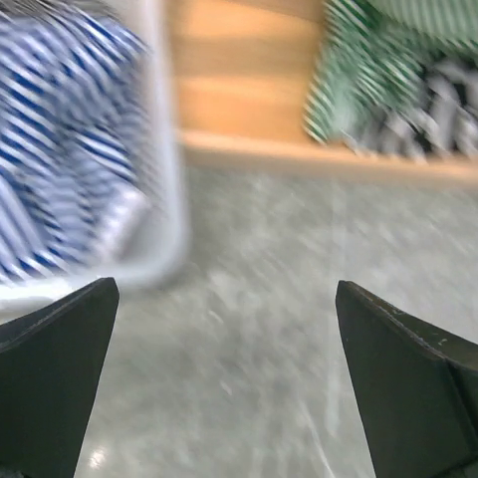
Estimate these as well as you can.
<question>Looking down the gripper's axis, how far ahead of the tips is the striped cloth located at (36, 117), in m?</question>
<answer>Approx. 0.131 metres</answer>
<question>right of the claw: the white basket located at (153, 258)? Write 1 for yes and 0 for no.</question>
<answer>0</answer>
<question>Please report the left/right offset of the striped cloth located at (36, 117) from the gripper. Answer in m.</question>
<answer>Left: 0.124 metres</answer>
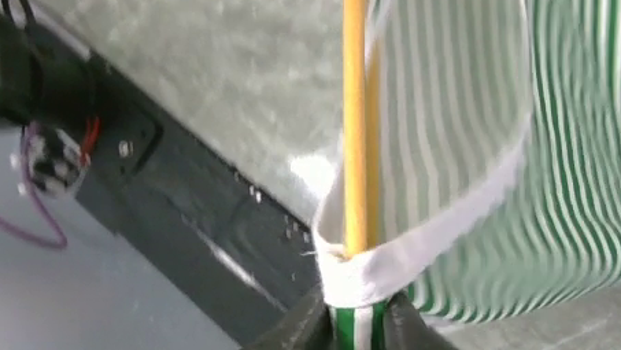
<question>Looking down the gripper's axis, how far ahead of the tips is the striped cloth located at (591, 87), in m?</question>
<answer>Approx. 0.187 metres</answer>
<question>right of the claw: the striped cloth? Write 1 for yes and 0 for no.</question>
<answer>1</answer>
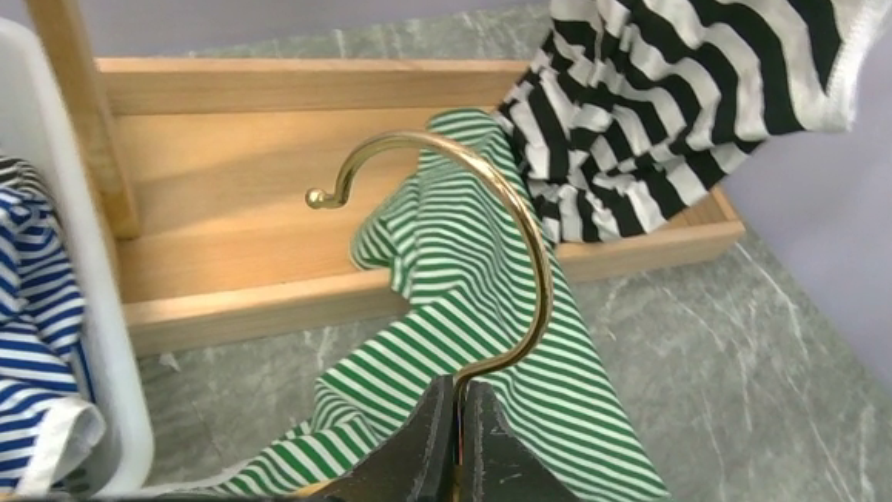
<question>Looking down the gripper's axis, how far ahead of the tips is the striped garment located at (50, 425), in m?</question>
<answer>Approx. 0.065 metres</answer>
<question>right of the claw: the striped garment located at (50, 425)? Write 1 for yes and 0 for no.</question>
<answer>0</answer>
